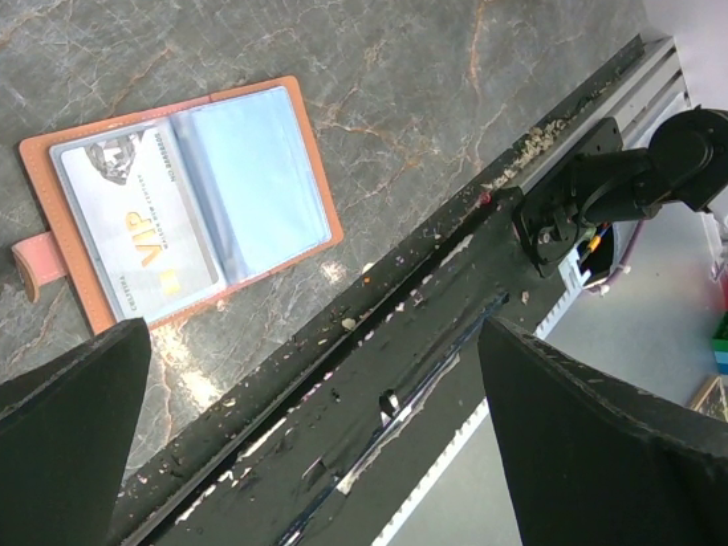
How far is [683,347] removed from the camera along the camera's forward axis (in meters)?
0.71

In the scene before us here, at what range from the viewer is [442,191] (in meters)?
0.43

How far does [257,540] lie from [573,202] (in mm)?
380

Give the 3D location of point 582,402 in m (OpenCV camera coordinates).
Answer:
(0.035, 0.021, 0.095)

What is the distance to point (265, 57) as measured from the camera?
1.078 ft

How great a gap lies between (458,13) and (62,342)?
365mm

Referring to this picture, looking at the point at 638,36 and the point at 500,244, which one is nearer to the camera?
the point at 500,244

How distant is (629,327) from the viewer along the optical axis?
0.62m

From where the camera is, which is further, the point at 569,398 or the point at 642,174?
the point at 642,174

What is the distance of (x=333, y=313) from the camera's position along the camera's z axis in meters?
0.37

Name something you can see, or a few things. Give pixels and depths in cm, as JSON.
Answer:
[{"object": "pale VIP card", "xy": [141, 223], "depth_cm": 27.3}]

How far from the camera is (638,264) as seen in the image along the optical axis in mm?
636

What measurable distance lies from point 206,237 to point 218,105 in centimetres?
7.1

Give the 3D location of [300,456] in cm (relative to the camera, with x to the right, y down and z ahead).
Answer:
(-3.9, 11.0, 34.4)

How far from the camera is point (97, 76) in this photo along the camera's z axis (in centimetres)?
26.5

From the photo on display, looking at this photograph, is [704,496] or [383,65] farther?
[383,65]

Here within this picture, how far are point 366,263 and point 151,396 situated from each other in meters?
0.16

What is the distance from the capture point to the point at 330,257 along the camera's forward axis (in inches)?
14.21
